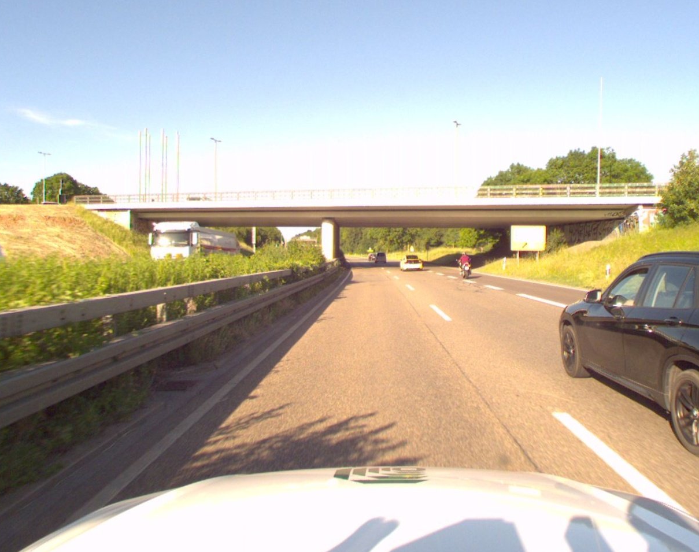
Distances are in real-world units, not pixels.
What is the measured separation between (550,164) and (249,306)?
73290 millimetres

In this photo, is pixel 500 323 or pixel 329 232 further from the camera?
pixel 329 232

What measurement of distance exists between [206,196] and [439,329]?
2092 inches

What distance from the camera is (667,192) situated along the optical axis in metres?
38.2

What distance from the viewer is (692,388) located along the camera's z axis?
4141 mm

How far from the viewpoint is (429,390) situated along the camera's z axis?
6303mm

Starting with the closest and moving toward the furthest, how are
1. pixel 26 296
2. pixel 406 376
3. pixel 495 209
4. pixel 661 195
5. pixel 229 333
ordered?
pixel 26 296
pixel 406 376
pixel 229 333
pixel 661 195
pixel 495 209

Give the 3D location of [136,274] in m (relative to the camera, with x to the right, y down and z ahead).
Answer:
(-3.20, -0.03, 8.62)

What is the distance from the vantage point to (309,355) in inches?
338

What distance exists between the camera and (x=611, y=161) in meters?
72.0

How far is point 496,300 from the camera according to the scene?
58.6 ft

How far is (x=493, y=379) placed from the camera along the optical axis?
22.0 ft

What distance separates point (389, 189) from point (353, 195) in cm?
376

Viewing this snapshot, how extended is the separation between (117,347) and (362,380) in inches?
113

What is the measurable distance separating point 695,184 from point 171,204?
5029 centimetres

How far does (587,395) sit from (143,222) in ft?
233

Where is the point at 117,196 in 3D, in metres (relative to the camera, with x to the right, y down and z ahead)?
(-26.97, -9.26, 66.22)

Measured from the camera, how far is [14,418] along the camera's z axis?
399cm

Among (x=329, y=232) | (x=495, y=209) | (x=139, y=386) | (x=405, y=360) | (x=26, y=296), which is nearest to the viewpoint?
(x=26, y=296)

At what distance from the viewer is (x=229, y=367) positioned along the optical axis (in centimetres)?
778

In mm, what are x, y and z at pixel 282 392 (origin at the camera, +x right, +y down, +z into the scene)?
(-729, 1274, 6317)

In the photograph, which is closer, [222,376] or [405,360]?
[222,376]

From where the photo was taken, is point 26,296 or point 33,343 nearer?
point 33,343
